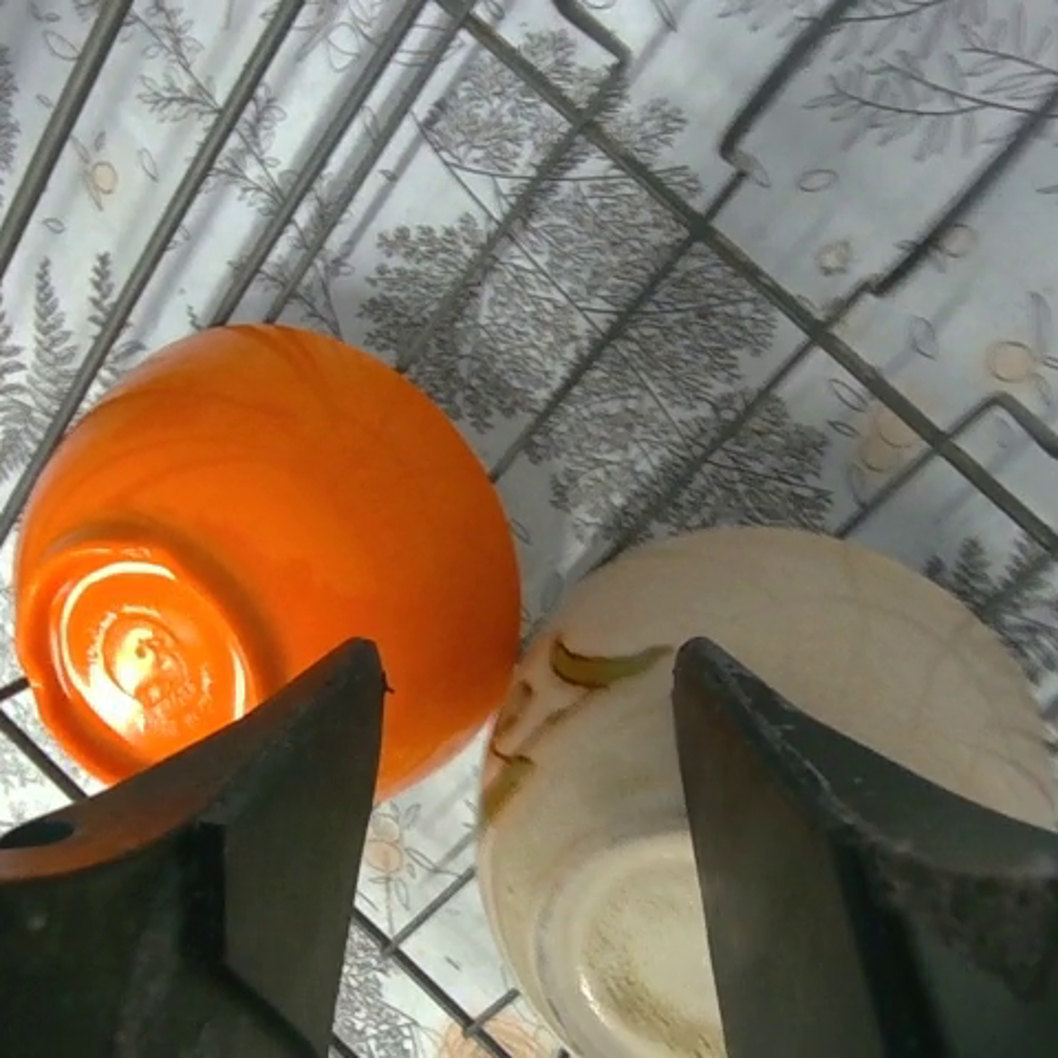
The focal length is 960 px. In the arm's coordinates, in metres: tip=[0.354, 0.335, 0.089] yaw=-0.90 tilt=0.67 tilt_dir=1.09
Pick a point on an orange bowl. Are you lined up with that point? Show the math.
Orange bowl: pixel (265, 519)
Going straight down, the gripper lands at: (590, 582)
Gap right in the image ≈ -0.053 m
Gap up in the image ≈ 0.015 m
Image right, in the arm's axes = (cos(yaw), sin(yaw)) = (cos(-0.90), sin(-0.90)) = (0.622, -0.783)
Image up, in the arm's axes = (-sin(yaw), cos(yaw)) = (0.783, 0.622)
Move = gap right × image right + gap up × image up = -0.053 × (0.622, -0.783) + 0.015 × (0.783, 0.622) = (-0.021, 0.051) m
Goal = tip + move = (0.354, 0.335) + (-0.021, 0.051) = (0.333, 0.386) m
Length of the move = √((-0.021)² + 0.051²) = 0.055 m
Lined up (within 0.02 m)? 0.055 ≥ 0.02, so no
